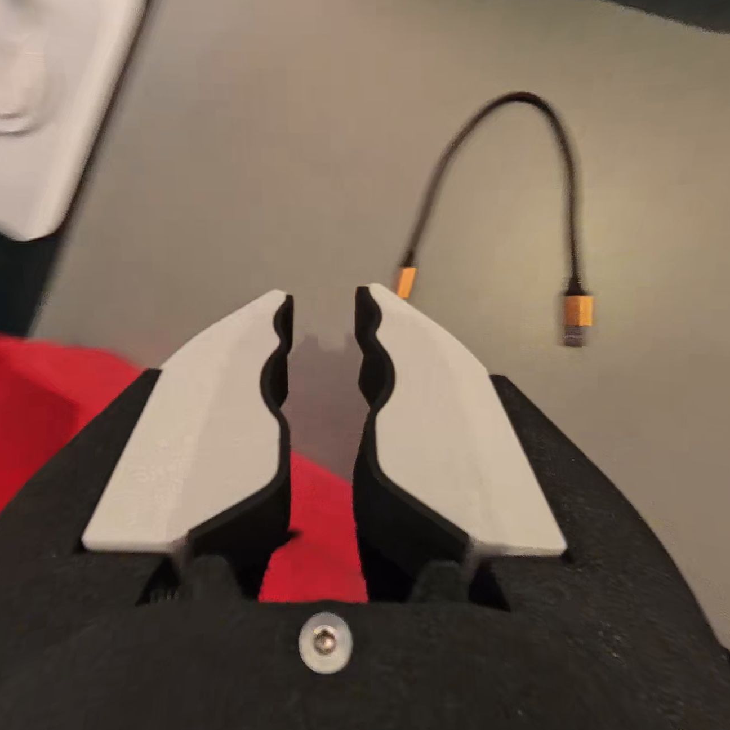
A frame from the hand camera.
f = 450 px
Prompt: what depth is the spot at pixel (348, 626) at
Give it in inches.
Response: 2 in

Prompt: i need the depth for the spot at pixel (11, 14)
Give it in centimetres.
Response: 32 cm

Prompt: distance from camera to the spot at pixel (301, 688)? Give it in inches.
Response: 2 in

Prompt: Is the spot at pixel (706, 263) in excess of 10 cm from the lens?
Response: yes

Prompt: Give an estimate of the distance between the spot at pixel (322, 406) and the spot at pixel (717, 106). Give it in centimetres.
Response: 29 cm

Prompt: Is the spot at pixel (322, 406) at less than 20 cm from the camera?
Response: no

